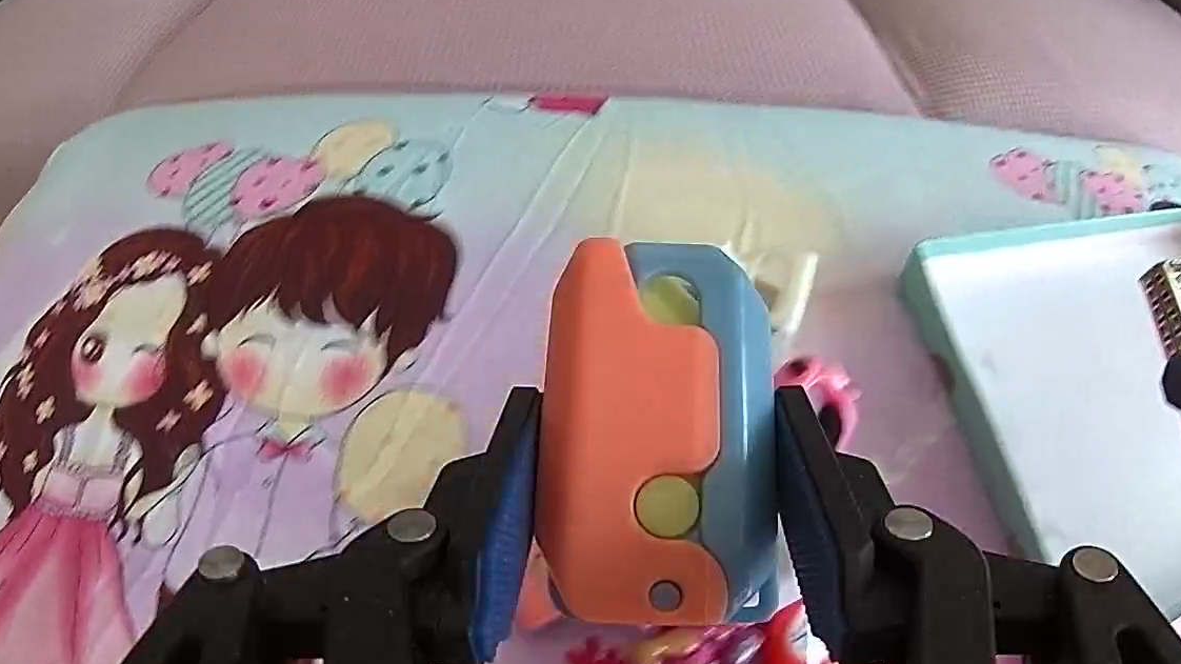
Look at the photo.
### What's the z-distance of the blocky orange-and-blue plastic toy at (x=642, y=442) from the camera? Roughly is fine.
10 centimeters

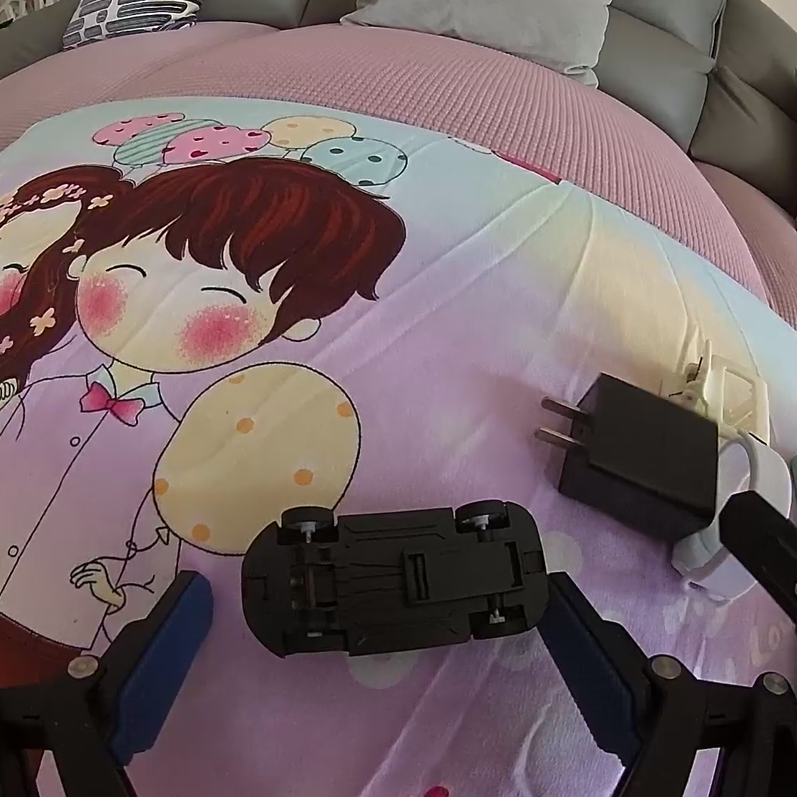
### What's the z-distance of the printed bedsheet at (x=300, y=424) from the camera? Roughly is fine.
13 centimeters

